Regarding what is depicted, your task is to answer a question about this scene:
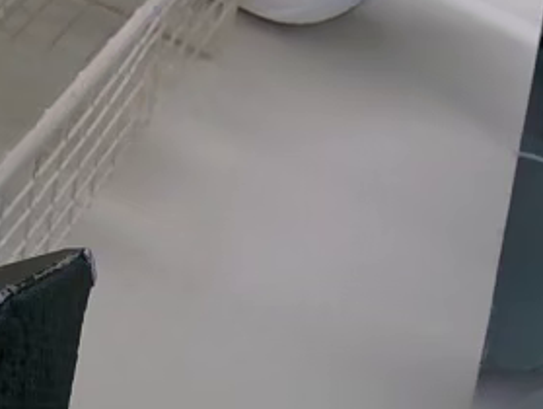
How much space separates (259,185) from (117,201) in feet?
0.189

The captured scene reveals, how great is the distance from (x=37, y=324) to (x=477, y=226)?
0.909 ft

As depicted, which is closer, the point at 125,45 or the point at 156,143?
the point at 125,45

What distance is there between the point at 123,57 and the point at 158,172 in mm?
114

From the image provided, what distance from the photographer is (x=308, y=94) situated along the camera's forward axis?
0.346 metres

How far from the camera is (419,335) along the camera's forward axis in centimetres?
28.9

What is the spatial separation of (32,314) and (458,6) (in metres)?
0.391

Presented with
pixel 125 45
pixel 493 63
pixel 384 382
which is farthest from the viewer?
pixel 493 63

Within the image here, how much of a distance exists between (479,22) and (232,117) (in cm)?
18.0

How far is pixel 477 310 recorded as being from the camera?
306mm

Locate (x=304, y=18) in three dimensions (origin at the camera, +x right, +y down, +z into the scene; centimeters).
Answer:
(1.6, -8.8, 36.5)

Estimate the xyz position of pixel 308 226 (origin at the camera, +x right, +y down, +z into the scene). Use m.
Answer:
(0.015, 0.009, 0.302)

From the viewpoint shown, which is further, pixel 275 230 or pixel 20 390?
pixel 275 230

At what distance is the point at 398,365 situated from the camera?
0.914ft

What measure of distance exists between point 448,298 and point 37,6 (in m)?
0.208

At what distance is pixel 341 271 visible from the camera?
11.60 inches

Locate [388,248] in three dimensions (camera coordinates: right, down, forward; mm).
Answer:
(48, 18, 309)

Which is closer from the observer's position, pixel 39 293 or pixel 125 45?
pixel 39 293

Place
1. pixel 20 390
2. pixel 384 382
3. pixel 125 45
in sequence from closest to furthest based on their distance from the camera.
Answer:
pixel 20 390 < pixel 125 45 < pixel 384 382

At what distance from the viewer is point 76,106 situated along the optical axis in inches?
6.59

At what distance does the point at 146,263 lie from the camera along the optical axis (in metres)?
0.268

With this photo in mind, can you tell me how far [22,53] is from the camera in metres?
0.307

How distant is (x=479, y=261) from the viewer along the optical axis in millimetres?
322
